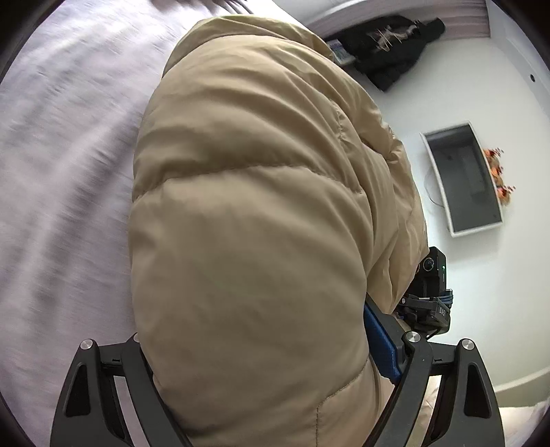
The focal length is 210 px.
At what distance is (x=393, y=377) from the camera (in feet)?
0.20

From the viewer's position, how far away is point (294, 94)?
2.96 inches

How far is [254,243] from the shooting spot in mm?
60

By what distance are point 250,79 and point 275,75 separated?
1.1 centimetres

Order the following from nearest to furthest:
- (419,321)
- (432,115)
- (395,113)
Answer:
1. (419,321)
2. (432,115)
3. (395,113)

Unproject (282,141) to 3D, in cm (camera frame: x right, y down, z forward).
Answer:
(0.2, -3.2, 6.8)

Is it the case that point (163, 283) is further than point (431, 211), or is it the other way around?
point (431, 211)

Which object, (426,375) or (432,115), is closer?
(426,375)

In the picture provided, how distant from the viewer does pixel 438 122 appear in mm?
1029

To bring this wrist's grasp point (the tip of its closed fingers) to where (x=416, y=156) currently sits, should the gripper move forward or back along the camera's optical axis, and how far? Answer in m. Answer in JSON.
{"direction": "forward", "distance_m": 1.063}

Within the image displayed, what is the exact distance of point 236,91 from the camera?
0.215 feet

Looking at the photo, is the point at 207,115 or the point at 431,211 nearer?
the point at 207,115

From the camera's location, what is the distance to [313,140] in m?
0.08

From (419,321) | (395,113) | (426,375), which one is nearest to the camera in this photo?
(426,375)

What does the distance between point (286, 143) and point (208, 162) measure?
27 mm

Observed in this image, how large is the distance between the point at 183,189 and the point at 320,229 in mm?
46

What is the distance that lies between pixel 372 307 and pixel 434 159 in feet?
4.83

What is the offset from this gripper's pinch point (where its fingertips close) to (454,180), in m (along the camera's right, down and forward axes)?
(1.129, -0.384, 0.837)

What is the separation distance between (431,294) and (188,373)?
0.909 ft

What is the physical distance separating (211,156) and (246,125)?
0.051ft

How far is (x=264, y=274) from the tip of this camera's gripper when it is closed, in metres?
0.07

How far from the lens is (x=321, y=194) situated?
2.81 inches

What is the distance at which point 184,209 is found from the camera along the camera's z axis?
0.06 meters

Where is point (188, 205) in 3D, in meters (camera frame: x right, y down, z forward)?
(-0.026, -0.009, 0.060)

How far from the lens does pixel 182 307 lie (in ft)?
0.18

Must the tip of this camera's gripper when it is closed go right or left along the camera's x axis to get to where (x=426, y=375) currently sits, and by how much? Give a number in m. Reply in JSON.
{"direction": "right", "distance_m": 0.054}

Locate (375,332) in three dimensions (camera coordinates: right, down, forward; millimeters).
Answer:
(46, 45, 84)
